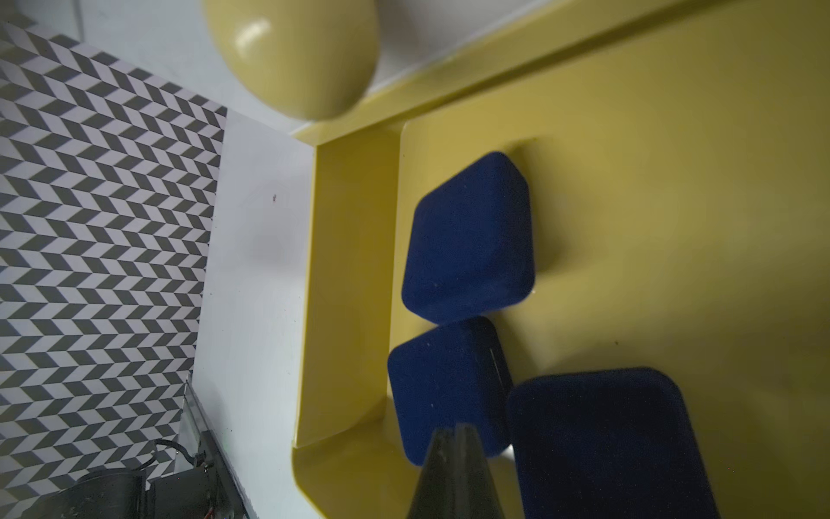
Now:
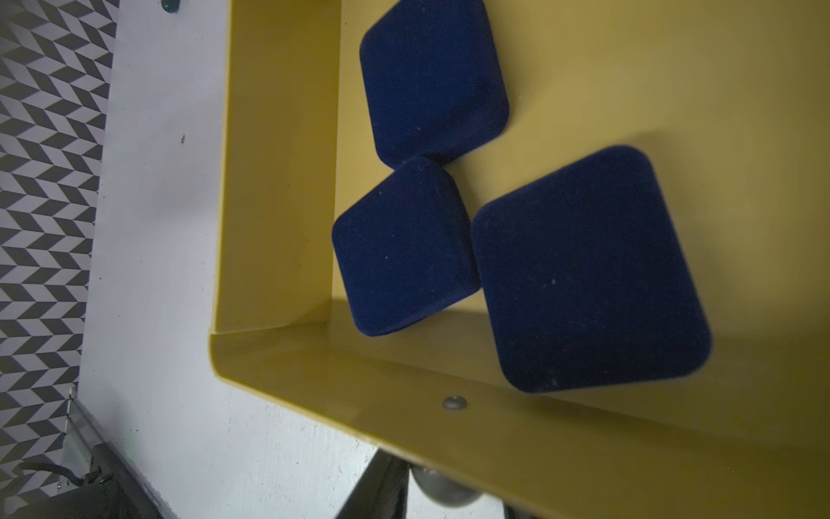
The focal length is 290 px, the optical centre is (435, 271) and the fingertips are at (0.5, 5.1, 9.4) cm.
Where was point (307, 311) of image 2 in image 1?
[367, 411]
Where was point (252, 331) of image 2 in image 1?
[324, 439]
